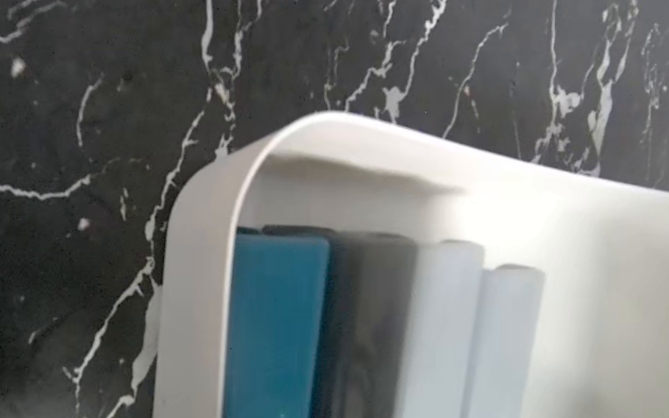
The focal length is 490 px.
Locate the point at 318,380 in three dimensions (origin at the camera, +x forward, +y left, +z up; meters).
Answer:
(0.115, 0.004, -0.037)

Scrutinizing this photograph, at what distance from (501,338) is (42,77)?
139 mm

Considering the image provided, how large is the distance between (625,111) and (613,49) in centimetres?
3.0

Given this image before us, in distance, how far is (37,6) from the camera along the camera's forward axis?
0.100m

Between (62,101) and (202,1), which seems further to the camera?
(202,1)

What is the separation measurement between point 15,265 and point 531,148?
207 millimetres

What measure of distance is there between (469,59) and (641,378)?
159 mm

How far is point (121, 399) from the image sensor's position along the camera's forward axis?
116 millimetres

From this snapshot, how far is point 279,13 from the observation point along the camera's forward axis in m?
0.148

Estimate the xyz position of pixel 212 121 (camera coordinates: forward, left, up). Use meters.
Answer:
(0.133, 0.033, 0.022)

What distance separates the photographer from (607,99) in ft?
0.922

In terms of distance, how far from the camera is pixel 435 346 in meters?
0.138

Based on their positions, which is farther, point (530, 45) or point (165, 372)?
point (530, 45)

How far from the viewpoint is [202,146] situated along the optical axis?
0.131 meters

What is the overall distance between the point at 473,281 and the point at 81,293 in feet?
0.336

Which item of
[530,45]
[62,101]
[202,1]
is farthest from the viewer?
[530,45]

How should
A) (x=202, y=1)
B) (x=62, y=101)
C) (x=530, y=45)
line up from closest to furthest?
(x=62, y=101), (x=202, y=1), (x=530, y=45)

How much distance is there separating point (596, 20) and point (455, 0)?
9.6 cm

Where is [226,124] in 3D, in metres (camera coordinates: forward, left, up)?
(0.136, 0.030, 0.022)

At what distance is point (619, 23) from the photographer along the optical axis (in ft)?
0.931

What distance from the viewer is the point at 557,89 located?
251 millimetres

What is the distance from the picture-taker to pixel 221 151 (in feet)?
0.443

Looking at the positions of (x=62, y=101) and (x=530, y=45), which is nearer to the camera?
(x=62, y=101)
